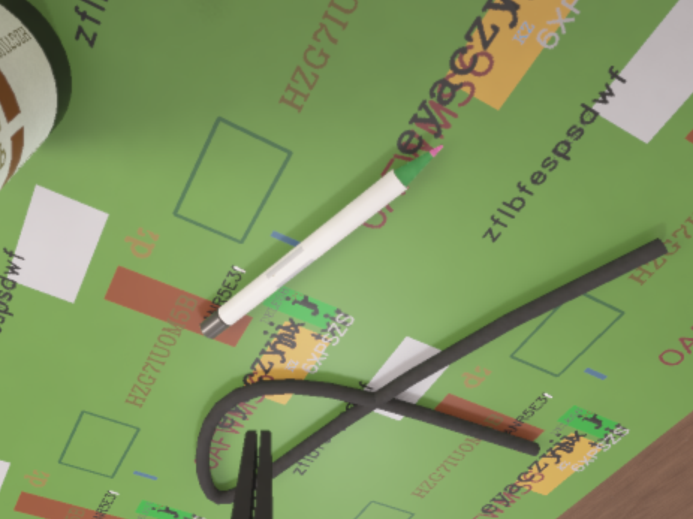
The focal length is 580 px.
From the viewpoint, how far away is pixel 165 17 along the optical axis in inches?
6.62

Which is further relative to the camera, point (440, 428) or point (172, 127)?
point (440, 428)

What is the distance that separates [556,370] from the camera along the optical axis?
26.3 cm

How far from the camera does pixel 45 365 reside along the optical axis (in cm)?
23.6

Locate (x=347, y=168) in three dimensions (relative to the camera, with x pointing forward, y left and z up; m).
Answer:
(0.201, 0.000, 0.031)

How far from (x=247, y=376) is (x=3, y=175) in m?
0.14

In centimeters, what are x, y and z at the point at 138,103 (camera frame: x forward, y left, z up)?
(18.1, 6.6, 5.0)

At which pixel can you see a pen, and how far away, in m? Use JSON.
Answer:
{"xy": [316, 244], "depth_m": 0.207}

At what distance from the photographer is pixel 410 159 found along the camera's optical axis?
201 millimetres

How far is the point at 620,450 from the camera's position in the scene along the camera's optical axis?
298 mm

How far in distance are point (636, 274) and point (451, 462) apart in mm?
125

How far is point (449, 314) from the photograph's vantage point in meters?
0.24

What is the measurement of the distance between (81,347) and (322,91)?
144mm

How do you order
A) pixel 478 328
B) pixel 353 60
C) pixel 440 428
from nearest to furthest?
pixel 353 60
pixel 478 328
pixel 440 428

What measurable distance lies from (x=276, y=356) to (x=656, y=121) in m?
0.16

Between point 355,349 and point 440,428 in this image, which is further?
point 440,428

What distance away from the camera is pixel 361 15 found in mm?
174

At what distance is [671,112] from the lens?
201 mm
